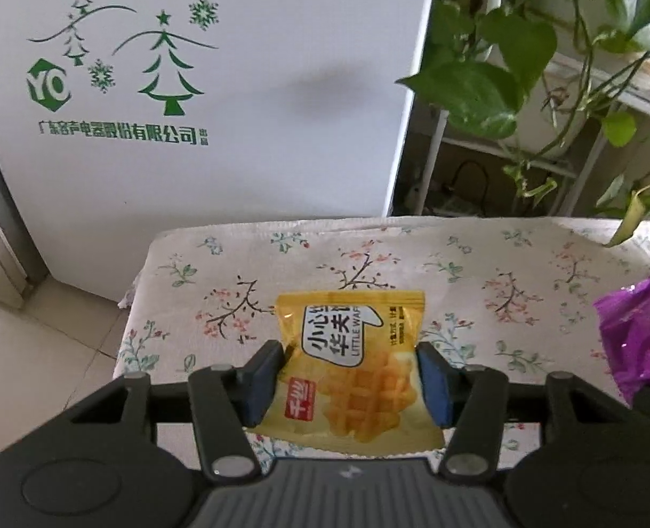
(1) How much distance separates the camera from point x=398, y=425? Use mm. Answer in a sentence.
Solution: Along the camera's viewing axis, point x=398, y=425 is 126 mm out.
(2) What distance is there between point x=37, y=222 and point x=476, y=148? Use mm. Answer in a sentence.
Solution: Point x=37, y=222 and point x=476, y=148 are 656 mm apart.
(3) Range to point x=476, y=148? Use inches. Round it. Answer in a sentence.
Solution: Seen from the camera, point x=476, y=148 lies at a depth of 22 in.
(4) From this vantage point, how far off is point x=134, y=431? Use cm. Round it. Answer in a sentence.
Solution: From the viewpoint of this photo, point x=134, y=431 is 7 cm away.
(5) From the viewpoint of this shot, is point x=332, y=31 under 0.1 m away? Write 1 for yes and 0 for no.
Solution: 0
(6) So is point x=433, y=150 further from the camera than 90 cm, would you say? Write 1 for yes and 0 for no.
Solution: 0
